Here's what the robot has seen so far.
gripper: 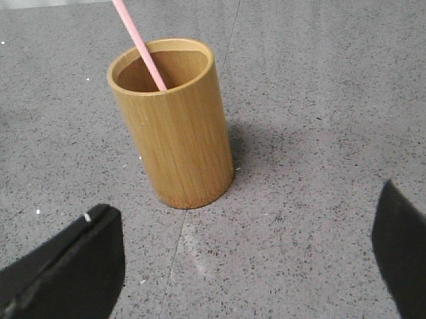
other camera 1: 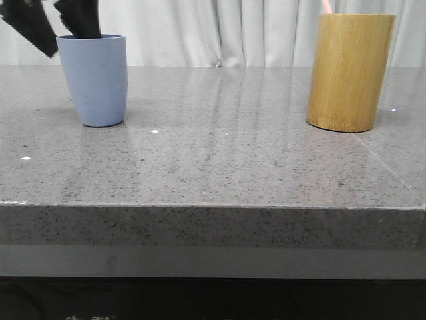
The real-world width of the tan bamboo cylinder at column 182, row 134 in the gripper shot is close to 74 mm.
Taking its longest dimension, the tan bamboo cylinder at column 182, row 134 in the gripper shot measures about 149 mm.
